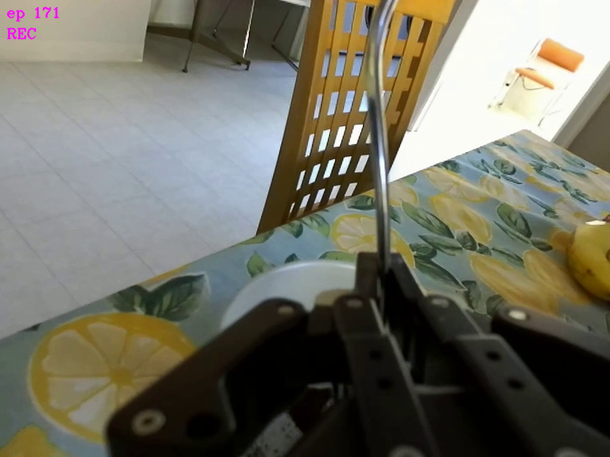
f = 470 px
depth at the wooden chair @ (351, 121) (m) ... 0.858
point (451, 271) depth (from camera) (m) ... 0.408
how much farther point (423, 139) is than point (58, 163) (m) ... 1.575
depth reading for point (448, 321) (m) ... 0.119
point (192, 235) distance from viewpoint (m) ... 1.506
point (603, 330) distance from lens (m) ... 0.416
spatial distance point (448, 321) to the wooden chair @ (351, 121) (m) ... 0.773
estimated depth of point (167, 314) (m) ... 0.256
